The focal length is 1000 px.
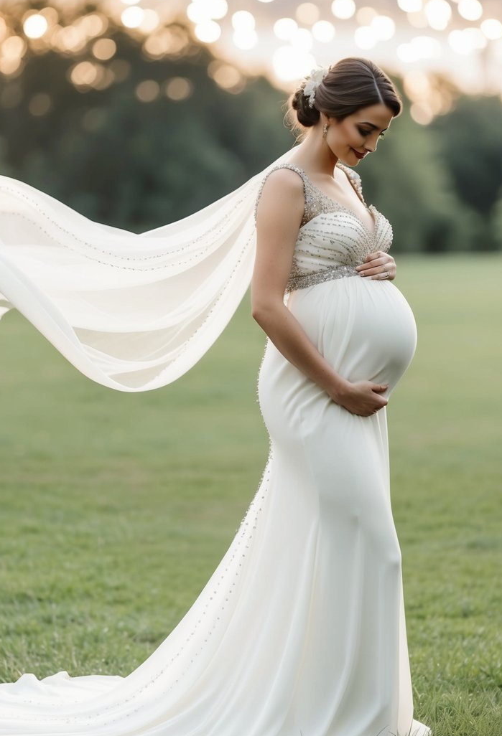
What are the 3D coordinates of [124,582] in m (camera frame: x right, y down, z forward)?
(-0.74, 1.26, 5.85)

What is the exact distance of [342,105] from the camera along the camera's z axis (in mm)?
3270

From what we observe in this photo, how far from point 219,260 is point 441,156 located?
47818 mm

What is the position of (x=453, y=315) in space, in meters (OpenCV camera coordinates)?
(5.08, -1.31, 24.95)

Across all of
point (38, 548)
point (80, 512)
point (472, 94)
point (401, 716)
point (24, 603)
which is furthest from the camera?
point (472, 94)

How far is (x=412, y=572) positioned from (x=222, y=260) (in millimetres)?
3159

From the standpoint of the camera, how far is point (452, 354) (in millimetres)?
19179

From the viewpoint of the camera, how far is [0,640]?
15.2ft

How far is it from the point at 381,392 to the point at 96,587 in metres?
2.96

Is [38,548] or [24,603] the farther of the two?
[38,548]

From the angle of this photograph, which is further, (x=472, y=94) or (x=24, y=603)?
(x=472, y=94)

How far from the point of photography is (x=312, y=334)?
3.36 meters

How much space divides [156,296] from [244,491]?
16.8 ft

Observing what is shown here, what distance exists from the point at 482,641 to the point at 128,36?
34.3m

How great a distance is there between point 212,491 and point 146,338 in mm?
5079

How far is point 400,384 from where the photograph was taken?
1526 centimetres

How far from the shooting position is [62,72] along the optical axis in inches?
1379

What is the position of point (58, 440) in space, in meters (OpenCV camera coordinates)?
(-2.09, 0.78, 10.83)

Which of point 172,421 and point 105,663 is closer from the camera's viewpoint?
point 105,663

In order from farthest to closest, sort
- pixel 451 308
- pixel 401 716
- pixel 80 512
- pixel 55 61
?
pixel 55 61 > pixel 451 308 > pixel 80 512 > pixel 401 716

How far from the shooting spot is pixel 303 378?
336 cm

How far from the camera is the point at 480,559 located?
6.52m

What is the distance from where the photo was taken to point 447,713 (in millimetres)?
3815
